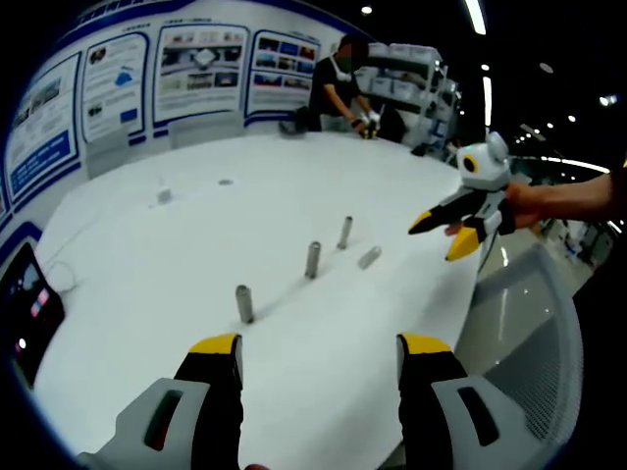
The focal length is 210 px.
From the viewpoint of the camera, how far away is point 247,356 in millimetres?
184

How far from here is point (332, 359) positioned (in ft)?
0.64

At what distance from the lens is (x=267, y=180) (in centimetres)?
54.4

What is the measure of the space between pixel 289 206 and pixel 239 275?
0.21 meters

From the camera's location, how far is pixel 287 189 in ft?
1.66

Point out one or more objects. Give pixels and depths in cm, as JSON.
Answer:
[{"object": "person", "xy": [339, 77], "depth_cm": 119.7}]

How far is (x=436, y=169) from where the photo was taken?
1.09 m

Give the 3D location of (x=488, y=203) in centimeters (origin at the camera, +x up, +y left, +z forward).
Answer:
(4.1, -21.7, 19.0)

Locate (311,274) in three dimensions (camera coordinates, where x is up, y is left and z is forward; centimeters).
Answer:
(-5.4, 0.3, 28.3)

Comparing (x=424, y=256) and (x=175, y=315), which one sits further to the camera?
(x=424, y=256)

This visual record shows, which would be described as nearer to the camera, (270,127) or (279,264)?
(279,264)

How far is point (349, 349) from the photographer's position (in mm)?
205

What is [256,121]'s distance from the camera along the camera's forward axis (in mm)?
2106

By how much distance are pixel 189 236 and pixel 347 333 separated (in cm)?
29.6

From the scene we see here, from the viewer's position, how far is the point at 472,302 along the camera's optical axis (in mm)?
295

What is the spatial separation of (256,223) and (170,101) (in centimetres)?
196.4

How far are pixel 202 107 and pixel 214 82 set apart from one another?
282 mm

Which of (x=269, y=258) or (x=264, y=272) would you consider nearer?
(x=264, y=272)
